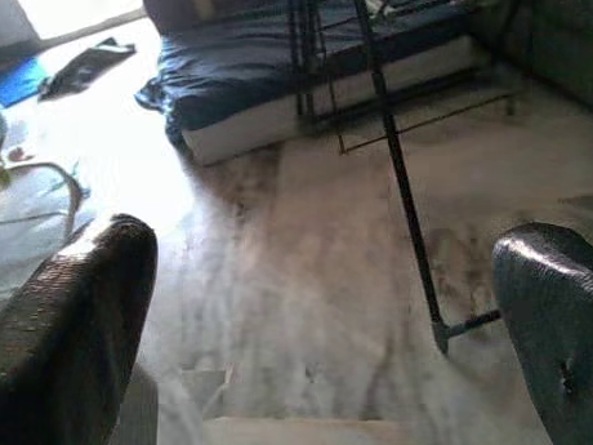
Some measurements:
Point (17, 323) sits 6.3 cm from the camera.
Point (50, 225) has a depth from the camera of 142.6 cm.
The camera is separated from point (464, 444) by 81.3 cm.
Out of point (339, 266) and point (107, 399), closest to the camera is point (107, 399).
The range from the camera to point (196, 388) is 96.8 cm.
In this image, the depth of point (331, 366) is roughly 95.2 cm.
